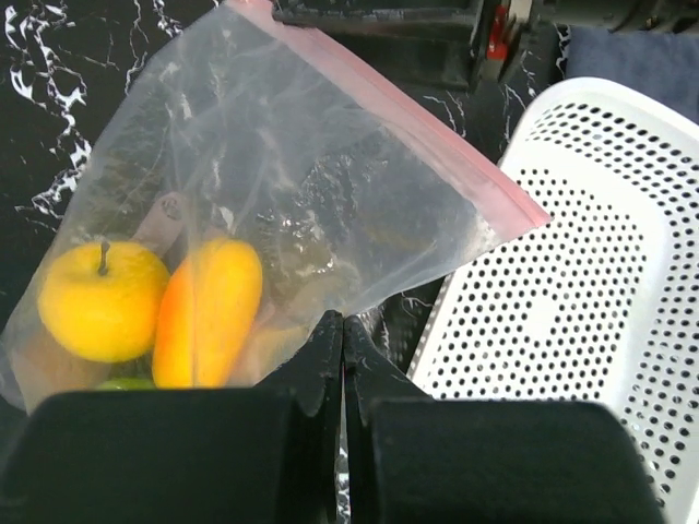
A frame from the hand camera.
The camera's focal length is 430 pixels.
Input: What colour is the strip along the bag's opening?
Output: The strip along the bag's opening is pink.
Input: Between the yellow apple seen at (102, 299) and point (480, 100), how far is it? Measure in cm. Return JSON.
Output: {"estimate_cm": 36.3}
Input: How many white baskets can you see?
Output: Just one.
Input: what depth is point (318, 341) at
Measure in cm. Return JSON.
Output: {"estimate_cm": 11.2}
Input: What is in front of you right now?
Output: A clear zip bag holding an apple and other produce-like items is held up by a gripper over a dark marble-patterned surface, next to a perforated plastic basket.
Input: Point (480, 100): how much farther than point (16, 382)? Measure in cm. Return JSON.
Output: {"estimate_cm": 9.1}
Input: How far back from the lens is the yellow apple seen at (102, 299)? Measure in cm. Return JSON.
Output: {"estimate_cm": 27.4}
